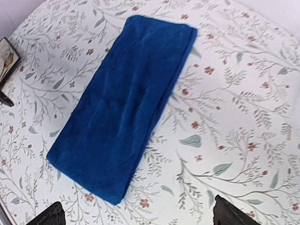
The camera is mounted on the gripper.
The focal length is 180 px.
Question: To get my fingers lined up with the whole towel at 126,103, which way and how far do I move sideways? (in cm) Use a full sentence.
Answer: Measured sideways from the fingers, the position of the whole towel at 126,103 is 1.8 centimetres to the left.

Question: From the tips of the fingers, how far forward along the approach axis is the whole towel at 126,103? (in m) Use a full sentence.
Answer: Along where the gripper points, the separation between its tips and the whole towel at 126,103 is 0.199 metres.

